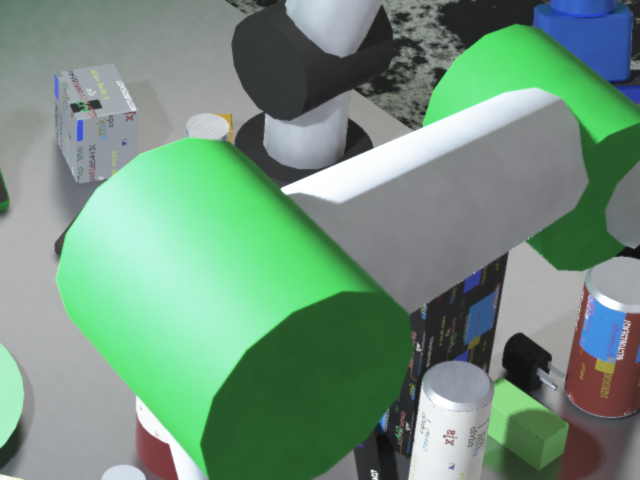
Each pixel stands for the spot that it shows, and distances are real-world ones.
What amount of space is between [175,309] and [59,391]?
890mm

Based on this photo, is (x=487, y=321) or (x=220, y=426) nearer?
(x=220, y=426)

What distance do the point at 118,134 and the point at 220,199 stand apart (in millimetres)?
1042

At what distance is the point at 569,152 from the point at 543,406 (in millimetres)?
523

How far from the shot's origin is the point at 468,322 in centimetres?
168.6

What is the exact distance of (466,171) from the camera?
1.112 meters

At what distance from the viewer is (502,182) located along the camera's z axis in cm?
114.5

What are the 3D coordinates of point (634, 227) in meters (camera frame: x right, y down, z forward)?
(0.188, -0.007, 1.318)

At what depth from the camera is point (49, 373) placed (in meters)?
1.774

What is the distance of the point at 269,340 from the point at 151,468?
849 mm

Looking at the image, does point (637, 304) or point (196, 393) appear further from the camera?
point (637, 304)

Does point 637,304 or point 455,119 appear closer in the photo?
point 455,119

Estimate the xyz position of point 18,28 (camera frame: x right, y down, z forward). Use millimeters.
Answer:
(-293, -206, 2141)

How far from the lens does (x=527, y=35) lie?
1.342 meters

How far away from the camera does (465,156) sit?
1127mm

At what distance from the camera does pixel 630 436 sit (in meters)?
1.767

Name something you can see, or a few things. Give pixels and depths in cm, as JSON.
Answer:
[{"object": "charger", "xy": [529, 362], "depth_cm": 178.2}, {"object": "box", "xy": [95, 121], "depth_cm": 192.5}]

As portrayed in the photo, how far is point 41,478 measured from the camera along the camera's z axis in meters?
1.685
